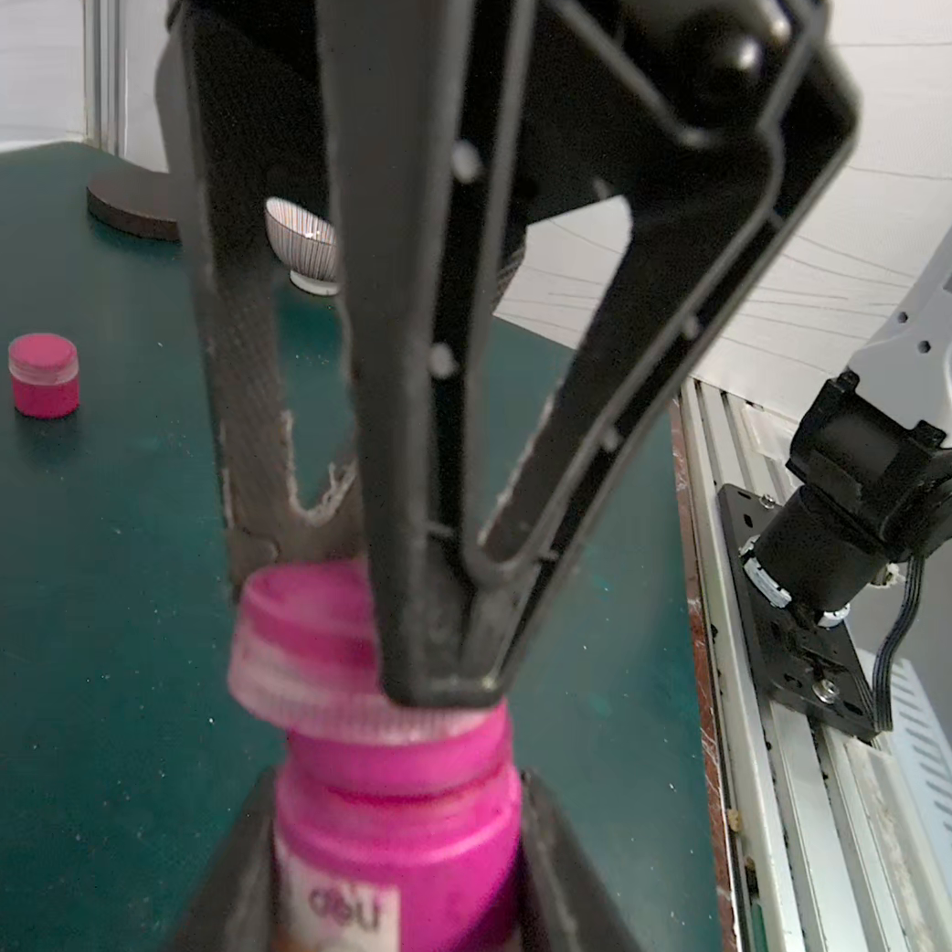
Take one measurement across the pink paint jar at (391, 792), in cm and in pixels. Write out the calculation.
Real size ~ 3.0 cm
Endpoints: (276, 811), (516, 772)
Size in pixels = sqrt((516 - 276)**2 + (811 - 772)**2) = 243 px
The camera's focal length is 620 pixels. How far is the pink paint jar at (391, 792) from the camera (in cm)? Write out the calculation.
Distance from the camera = focal length * real size / size in pixels = 620 * 3.0 / 243 = 7.7 cm
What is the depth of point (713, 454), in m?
0.559
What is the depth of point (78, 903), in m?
0.191
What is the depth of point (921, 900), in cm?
27.6
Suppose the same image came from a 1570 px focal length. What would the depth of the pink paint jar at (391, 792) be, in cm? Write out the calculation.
Distance from the camera = focal length * real size / size in pixels = 1570 * 3.0 / 243 = 19.4 cm
